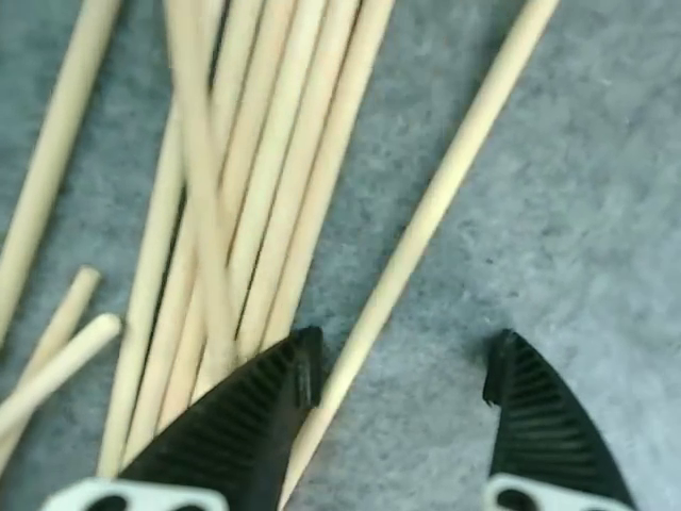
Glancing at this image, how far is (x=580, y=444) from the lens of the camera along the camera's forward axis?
0.087 meters

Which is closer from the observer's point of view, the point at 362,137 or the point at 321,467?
the point at 362,137

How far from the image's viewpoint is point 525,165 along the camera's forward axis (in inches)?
4.78

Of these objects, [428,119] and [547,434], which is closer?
[547,434]

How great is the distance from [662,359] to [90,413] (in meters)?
0.167

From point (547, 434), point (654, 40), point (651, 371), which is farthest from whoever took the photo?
point (651, 371)

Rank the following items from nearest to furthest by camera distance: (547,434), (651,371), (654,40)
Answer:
(547,434) < (654,40) < (651,371)

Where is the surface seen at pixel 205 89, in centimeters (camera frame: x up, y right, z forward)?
(3.9, -3.4, 11.2)

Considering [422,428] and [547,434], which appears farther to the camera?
[422,428]

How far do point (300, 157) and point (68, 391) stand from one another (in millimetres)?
96

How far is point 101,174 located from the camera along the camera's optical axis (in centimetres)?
12.0

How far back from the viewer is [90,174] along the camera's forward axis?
0.120 m

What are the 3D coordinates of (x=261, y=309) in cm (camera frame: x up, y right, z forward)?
(-1.4, -2.5, 13.0)

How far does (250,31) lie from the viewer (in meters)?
0.110

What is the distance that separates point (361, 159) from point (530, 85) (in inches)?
1.75

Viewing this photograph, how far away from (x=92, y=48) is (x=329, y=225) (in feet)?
0.223

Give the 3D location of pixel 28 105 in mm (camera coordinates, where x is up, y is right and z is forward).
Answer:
(36, -78, 115)

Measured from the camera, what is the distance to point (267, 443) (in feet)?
0.300

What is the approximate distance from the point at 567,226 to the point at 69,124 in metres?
0.126

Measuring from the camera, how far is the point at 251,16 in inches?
4.28

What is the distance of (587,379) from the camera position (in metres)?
0.141

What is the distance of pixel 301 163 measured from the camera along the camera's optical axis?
0.388 feet
